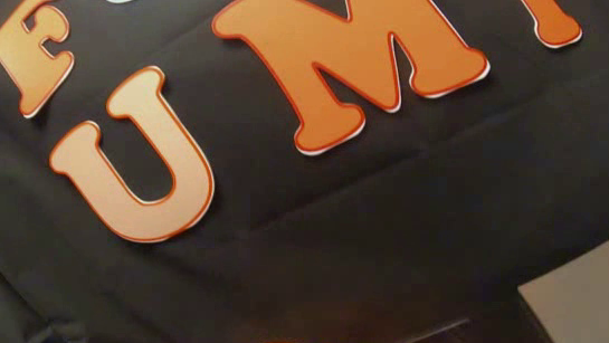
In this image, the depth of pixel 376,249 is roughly 58.7 cm.
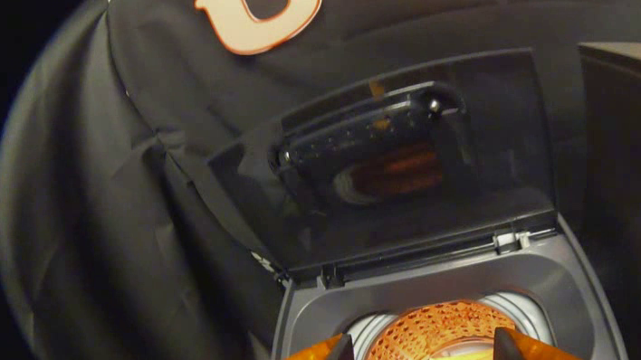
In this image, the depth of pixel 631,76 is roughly 9.8 cm.
